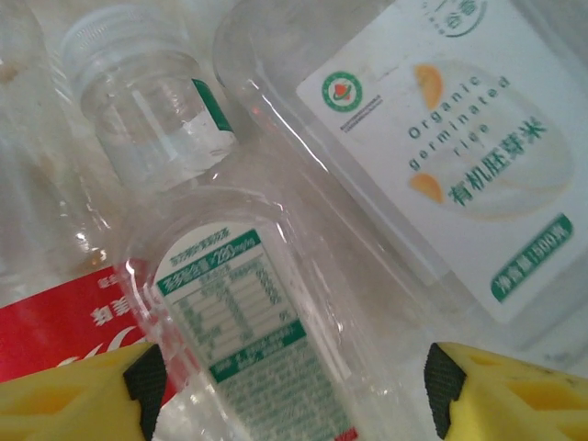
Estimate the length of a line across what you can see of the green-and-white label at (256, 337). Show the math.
Real size: about 2.7 cm
Edges: (204, 364), (299, 317)
Apparent size = sqrt((299 - 204)^2 + (364 - 317)^2) = 106 px
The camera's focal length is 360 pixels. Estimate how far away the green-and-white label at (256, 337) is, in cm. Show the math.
Distance from the camera = focal length * real size / apparent size = 360 * 2.7 / 106 = 9.2 cm
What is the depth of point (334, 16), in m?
0.148
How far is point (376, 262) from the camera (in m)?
0.152
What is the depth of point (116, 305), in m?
0.106
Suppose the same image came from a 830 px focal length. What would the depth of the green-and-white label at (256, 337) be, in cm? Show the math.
Distance from the camera = focal length * real size / apparent size = 830 * 2.7 / 106 = 21.1 cm
